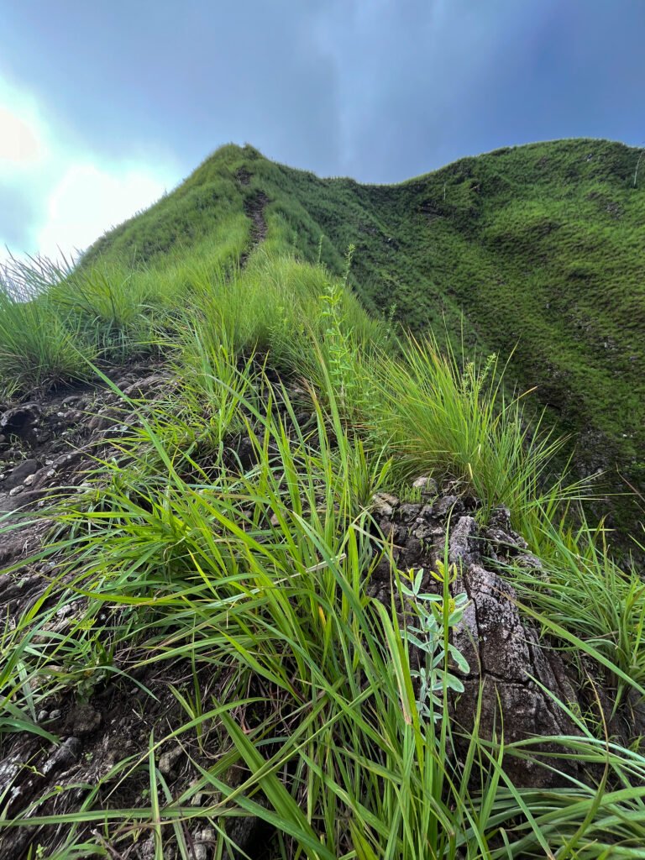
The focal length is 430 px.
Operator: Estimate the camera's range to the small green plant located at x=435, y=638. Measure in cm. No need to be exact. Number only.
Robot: 64
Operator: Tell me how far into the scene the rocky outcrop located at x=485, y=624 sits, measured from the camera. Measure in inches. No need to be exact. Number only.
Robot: 32
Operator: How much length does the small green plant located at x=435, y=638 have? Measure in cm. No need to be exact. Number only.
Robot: 24
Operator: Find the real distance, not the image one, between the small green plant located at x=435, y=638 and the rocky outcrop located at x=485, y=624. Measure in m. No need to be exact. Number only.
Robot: 0.24
